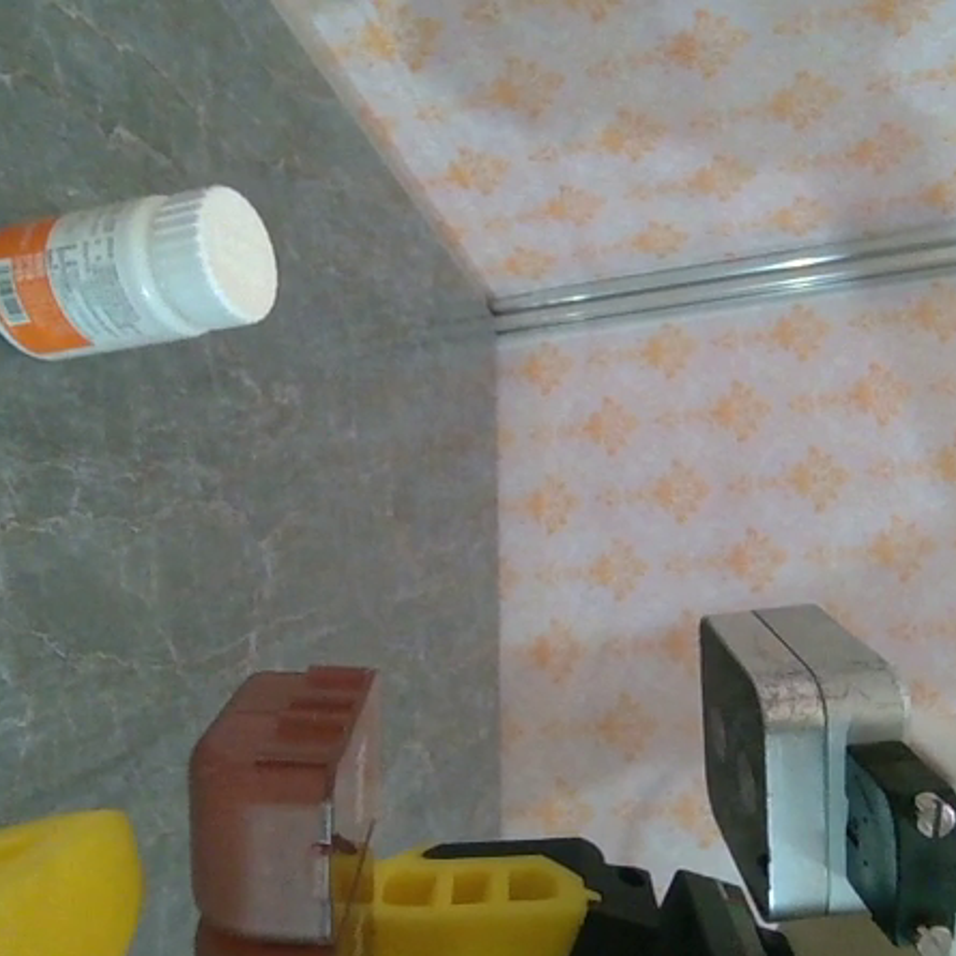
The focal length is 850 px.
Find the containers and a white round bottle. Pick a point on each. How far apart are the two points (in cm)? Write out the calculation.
Containers: pixel (286, 800), depth ≈ 11.0 cm
White round bottle: pixel (132, 269), depth ≈ 24.6 cm
Gap across the image ≈ 14.0 cm
Depth gap = 24.6 − 11.0 = 13.6 cm
Distance = √(gap across the image² + depth gap²) = √(14.0² + 13.6²) = 19.5 cm
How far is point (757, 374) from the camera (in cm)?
79.5
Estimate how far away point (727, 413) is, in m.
0.794
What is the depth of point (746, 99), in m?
0.599
